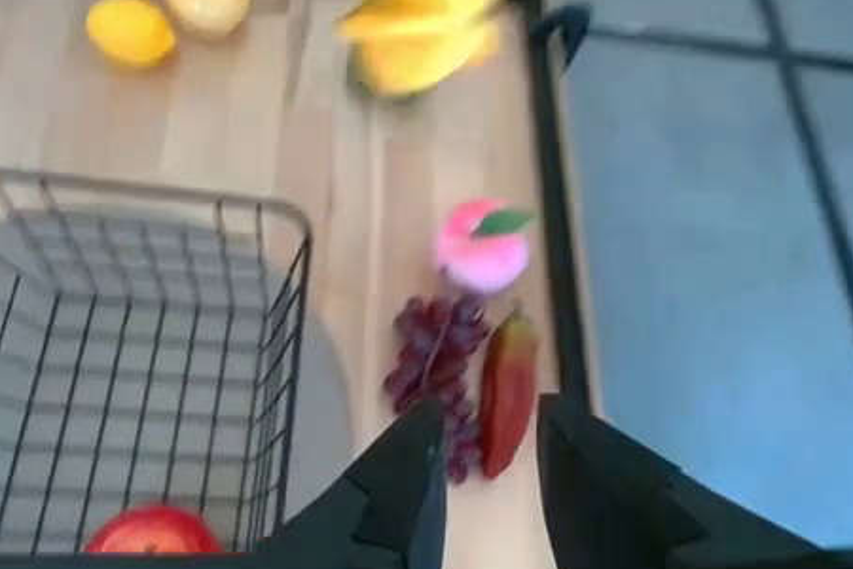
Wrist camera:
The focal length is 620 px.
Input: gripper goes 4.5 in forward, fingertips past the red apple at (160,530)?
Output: nope
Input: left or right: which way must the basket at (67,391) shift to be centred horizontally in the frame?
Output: right
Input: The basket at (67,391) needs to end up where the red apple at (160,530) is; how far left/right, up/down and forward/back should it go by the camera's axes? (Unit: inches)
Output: right 4.0 in; down 2.9 in; back 3.2 in
